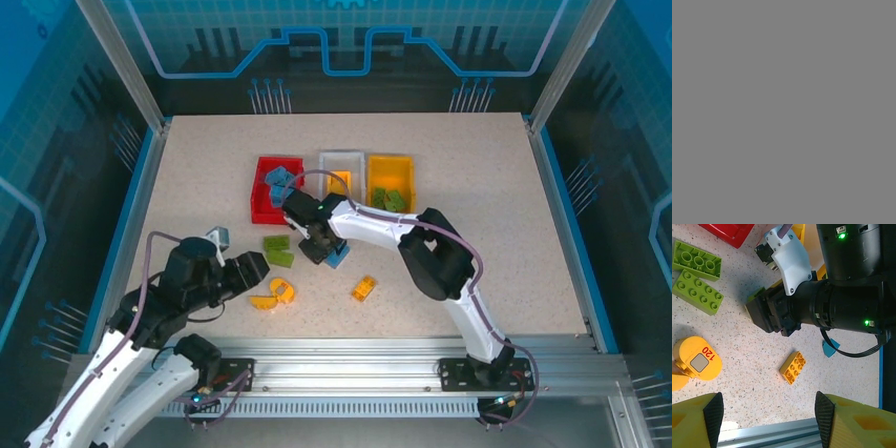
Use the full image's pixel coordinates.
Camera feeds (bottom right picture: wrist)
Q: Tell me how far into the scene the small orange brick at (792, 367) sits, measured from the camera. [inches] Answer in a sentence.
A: From the viewpoint of this photo, the small orange brick at (792, 367) is 14.0 inches away.
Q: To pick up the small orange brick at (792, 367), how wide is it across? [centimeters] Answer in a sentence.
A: The width across the small orange brick at (792, 367) works out to 3.7 centimeters.
